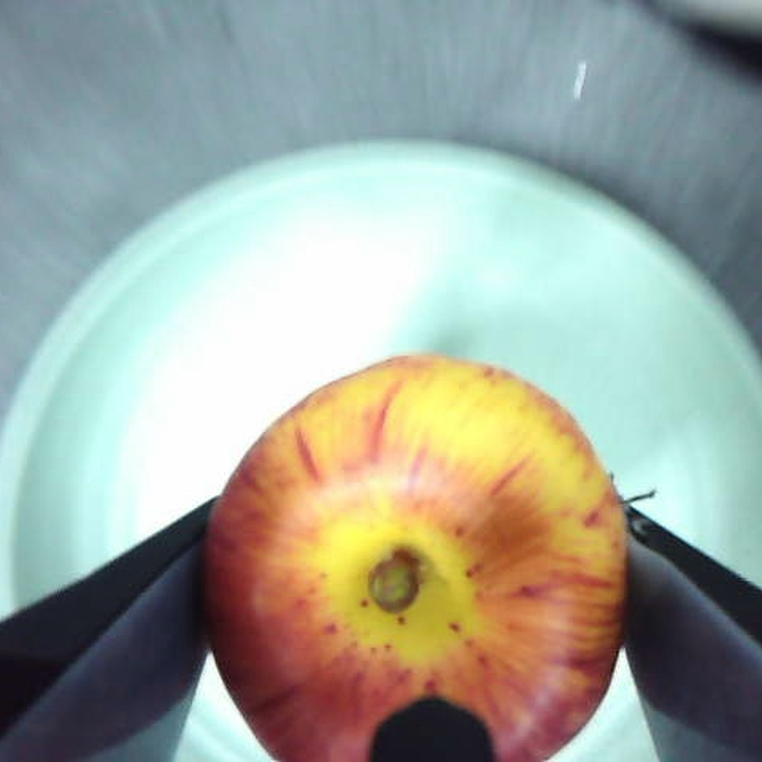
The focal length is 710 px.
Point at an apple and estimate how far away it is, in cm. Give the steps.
Location: (416, 538)
Edge pixels: (205, 558), (624, 558)
Apparent span = 624 - 205 = 419 px
Physical span: about 6.2 cm
Distance = focal length * physical span / apparent span = 710 * 6.2 / 419 = 10.5 cm
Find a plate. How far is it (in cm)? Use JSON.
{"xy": [315, 265], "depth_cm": 19.7}
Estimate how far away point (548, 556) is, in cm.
9.8
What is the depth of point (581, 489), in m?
0.103
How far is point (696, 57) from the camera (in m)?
0.210
